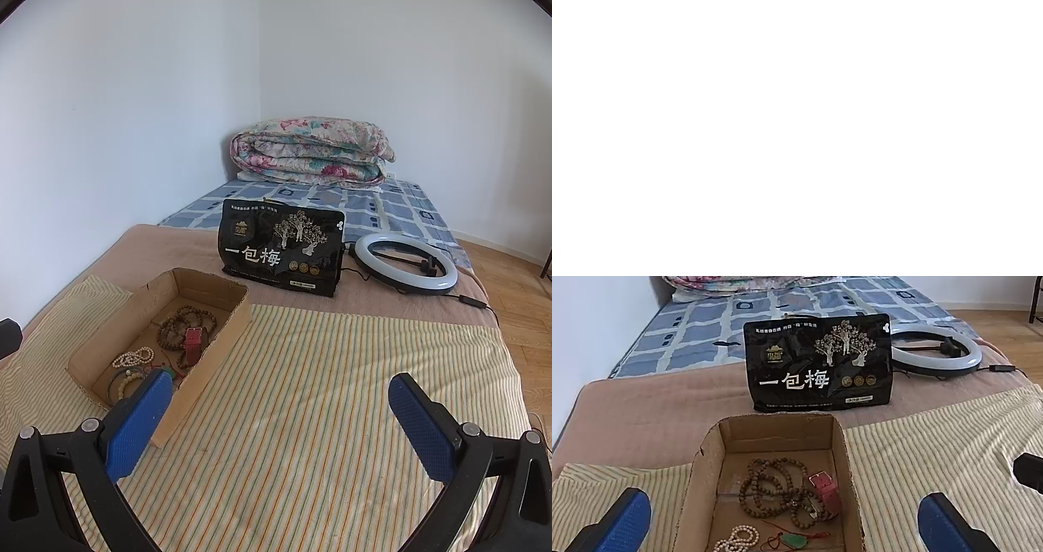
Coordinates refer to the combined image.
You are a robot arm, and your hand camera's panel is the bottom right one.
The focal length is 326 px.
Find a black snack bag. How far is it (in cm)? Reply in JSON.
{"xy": [817, 364], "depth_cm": 52.0}
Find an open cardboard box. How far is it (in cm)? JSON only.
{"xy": [688, 532], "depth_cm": 31.0}
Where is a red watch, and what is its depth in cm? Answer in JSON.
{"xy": [827, 490], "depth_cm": 32.9}
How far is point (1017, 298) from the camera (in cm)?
176.9
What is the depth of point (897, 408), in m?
0.532
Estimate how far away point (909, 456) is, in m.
0.429
